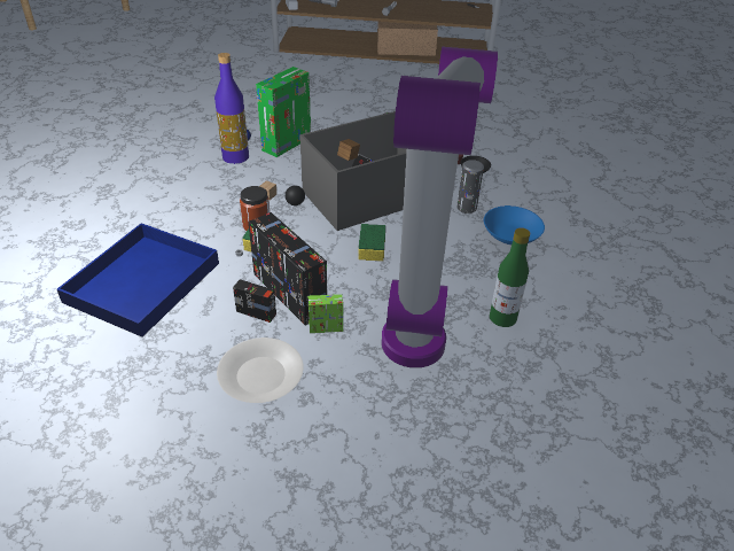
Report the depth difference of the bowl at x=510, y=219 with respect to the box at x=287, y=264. 0.34 m behind.
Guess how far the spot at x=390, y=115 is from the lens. Maybe 1.77 m.
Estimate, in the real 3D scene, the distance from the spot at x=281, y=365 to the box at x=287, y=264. I get 0.20 m.
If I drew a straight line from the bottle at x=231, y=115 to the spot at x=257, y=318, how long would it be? The distance is about 0.65 m.
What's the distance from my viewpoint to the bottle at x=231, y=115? 1.78 m, roughly.
